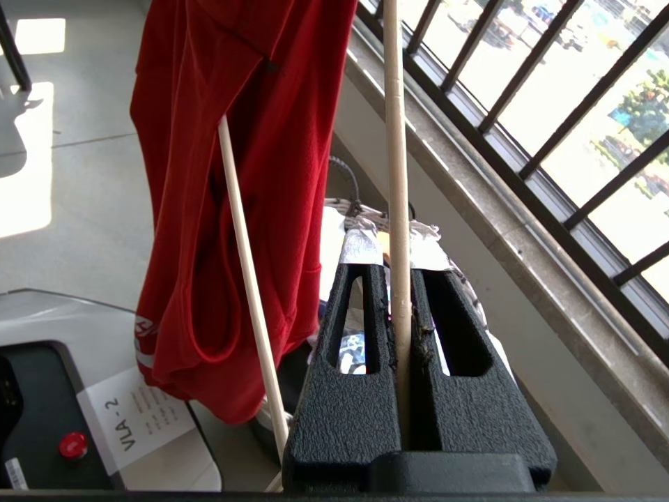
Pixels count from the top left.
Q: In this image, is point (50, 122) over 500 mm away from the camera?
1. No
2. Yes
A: 2
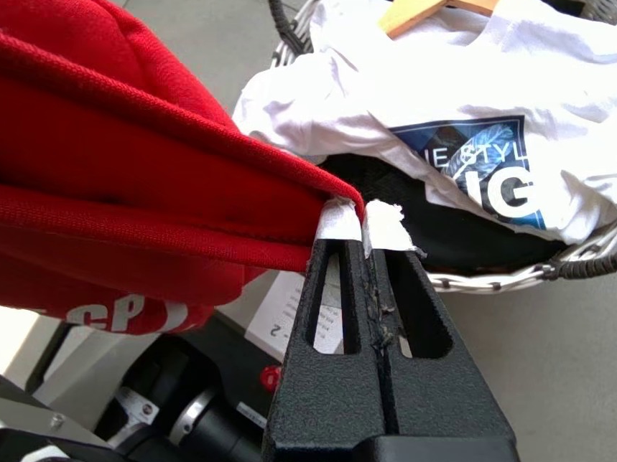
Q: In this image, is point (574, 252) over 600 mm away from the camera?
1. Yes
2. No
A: 2
